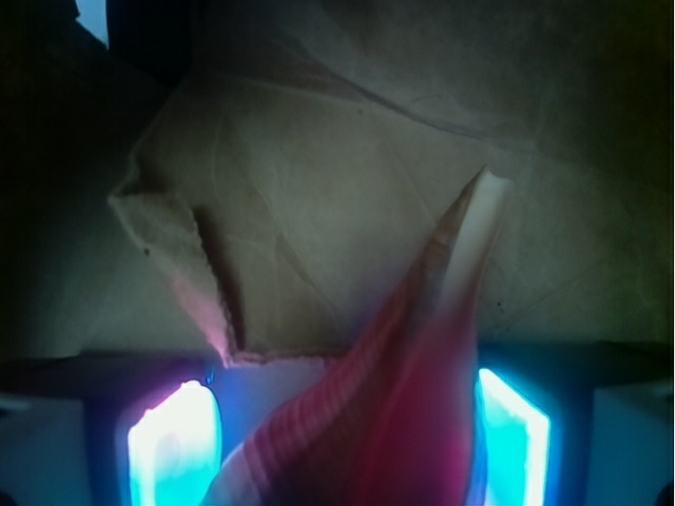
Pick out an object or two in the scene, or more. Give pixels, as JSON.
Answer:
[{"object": "shell", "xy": [421, 349]}]

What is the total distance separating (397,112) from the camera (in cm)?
7.5

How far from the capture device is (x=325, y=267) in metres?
0.074

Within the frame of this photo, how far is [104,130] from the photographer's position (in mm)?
72

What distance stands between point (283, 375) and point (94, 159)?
6.0 centimetres

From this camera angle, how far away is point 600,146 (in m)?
0.071

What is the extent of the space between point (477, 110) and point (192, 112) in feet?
0.203

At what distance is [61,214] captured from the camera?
2.72 inches

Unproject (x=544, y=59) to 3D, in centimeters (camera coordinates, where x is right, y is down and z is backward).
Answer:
(4.9, -4.3, -7.0)

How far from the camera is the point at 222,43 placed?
0.072m

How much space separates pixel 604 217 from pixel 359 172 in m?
0.053

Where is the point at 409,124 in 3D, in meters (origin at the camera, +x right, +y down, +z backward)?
(0.019, -0.029, -0.075)

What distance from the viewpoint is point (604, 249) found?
69 millimetres

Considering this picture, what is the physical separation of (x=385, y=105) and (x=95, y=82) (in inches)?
2.57

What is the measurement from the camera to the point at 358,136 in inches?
2.89
